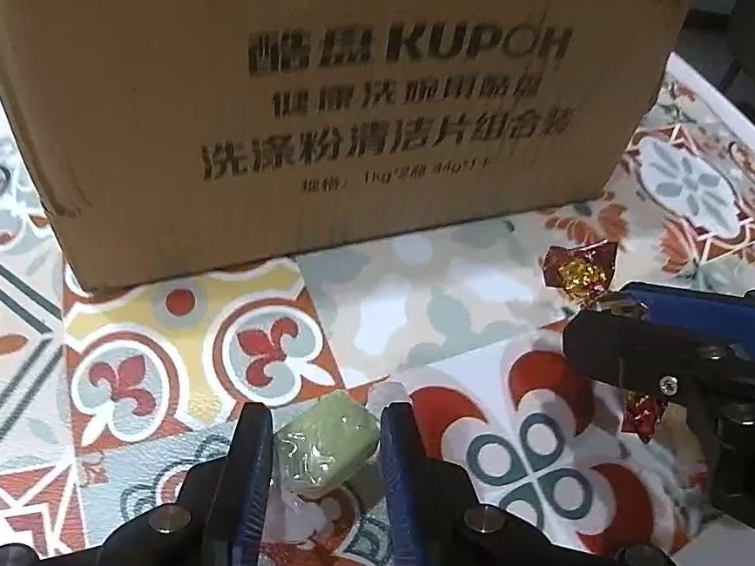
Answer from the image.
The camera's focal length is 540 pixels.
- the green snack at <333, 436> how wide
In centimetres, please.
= 2.7
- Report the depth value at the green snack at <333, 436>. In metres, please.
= 0.129
